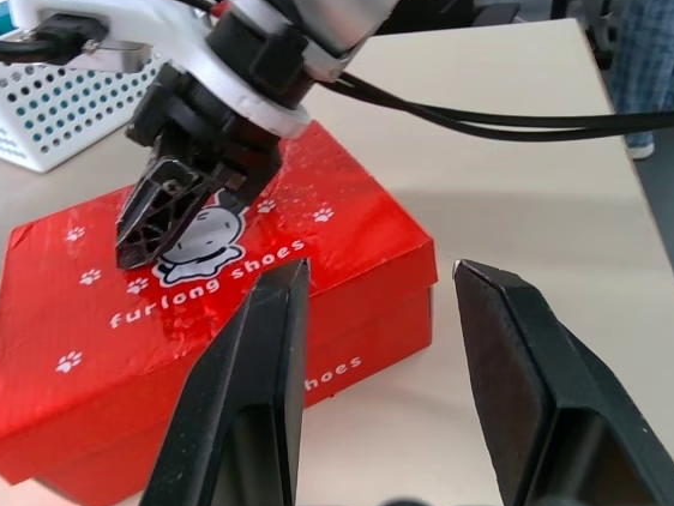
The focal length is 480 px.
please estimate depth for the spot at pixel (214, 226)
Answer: approx. 24.8 centimeters
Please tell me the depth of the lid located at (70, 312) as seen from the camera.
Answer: approx. 21.8 centimeters
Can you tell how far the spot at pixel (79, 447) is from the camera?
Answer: approx. 19.2 centimeters
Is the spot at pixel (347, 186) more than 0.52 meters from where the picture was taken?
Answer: no
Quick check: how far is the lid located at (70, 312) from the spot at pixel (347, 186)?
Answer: approx. 14.7 centimeters
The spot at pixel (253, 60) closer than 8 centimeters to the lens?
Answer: no
